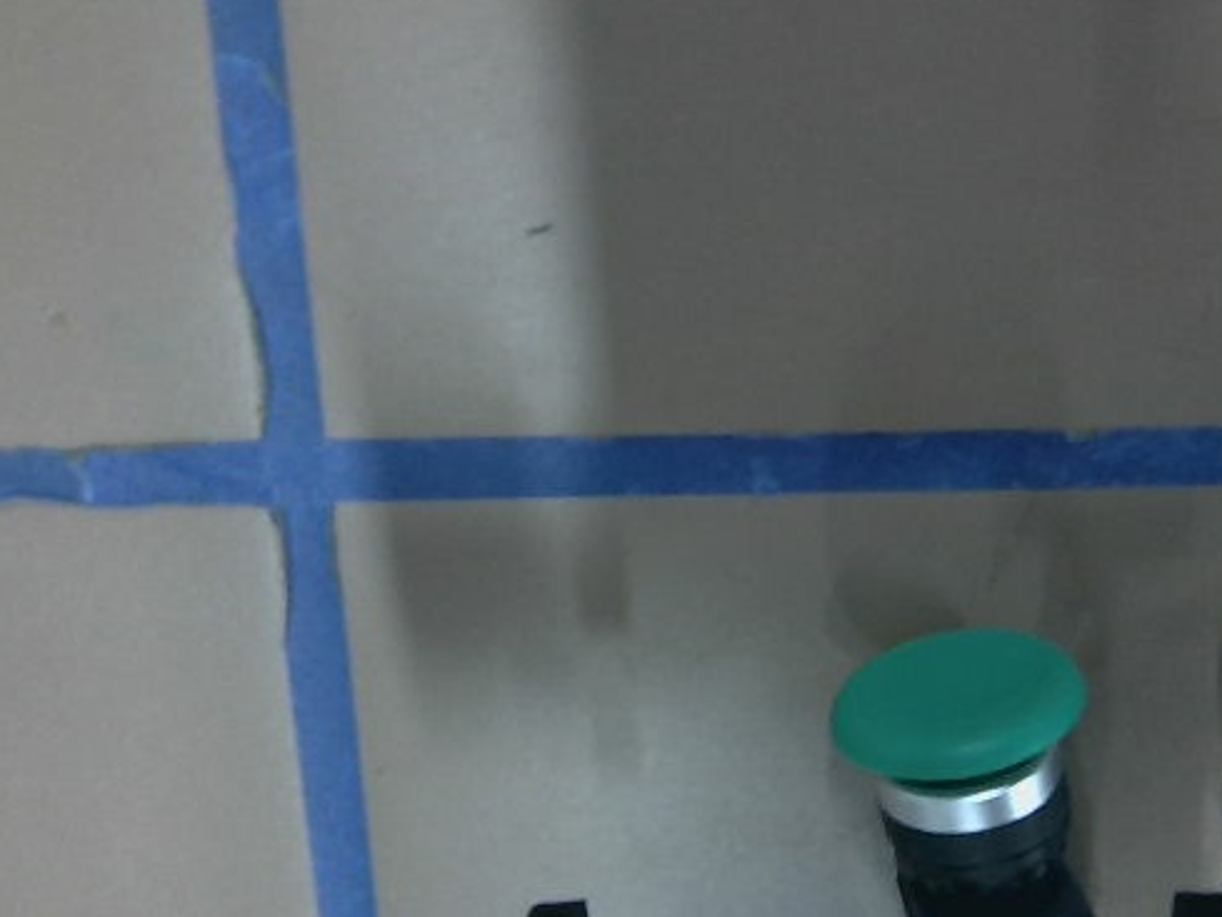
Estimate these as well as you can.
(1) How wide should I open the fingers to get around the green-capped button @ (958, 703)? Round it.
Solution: About 4 centimeters.
